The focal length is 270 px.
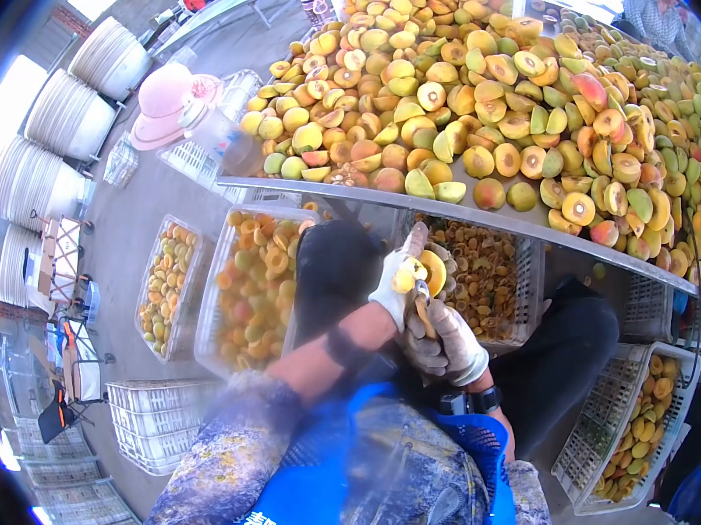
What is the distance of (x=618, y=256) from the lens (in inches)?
10.73

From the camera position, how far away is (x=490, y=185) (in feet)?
1.332

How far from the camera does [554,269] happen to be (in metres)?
0.695

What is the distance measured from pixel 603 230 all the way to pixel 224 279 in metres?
0.933

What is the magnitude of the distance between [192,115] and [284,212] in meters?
0.368

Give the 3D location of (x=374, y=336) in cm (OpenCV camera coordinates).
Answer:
(3.0, 9.3, 32.8)

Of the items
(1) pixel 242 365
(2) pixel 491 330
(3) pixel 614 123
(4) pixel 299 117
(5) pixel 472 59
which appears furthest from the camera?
(1) pixel 242 365

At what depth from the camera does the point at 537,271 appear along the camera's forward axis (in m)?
0.476

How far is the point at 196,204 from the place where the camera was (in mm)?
1285

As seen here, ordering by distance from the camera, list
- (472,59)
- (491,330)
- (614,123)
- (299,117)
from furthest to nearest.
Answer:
(491,330) > (299,117) > (472,59) > (614,123)

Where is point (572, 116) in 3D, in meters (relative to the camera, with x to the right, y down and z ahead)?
(0.368, -0.253, 0.286)

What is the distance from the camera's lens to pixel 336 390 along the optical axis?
32.4 cm

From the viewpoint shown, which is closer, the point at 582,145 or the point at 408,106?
the point at 582,145

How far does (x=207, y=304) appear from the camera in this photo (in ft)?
2.449

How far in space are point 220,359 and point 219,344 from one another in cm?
4.9

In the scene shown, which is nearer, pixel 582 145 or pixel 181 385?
pixel 582 145

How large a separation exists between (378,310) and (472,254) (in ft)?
1.566

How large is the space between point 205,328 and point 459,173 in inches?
32.07

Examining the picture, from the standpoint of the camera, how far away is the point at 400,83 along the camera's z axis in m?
0.443

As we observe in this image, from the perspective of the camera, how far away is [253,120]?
1.747 ft

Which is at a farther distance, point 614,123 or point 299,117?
point 299,117

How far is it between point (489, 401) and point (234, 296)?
2.332 feet

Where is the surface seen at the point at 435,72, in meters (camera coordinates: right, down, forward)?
(0.162, -0.380, 0.418)
